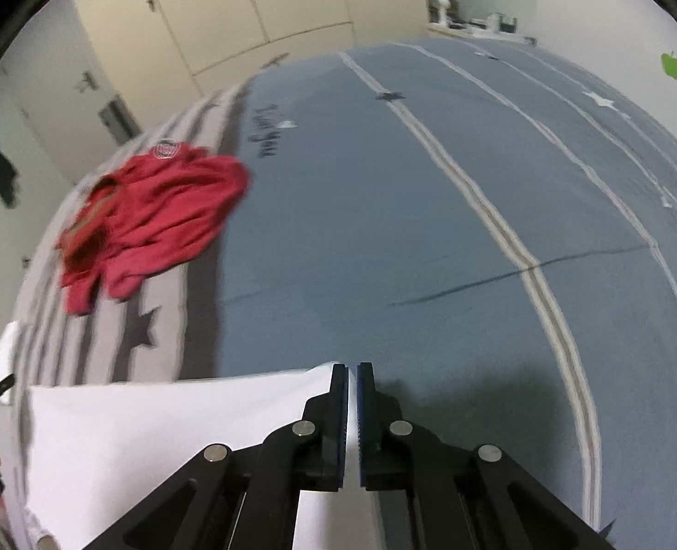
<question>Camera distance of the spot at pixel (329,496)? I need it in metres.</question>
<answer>0.125 metres</answer>
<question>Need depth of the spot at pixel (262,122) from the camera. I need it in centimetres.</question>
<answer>41.6 centimetres</answer>
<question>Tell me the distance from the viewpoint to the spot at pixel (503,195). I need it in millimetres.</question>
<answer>227 millimetres</answer>
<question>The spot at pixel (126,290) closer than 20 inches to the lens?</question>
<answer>yes</answer>
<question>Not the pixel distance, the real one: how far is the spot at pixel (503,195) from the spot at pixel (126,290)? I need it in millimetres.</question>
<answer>408 millimetres</answer>
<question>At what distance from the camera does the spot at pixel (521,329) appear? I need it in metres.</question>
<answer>0.159 metres</answer>
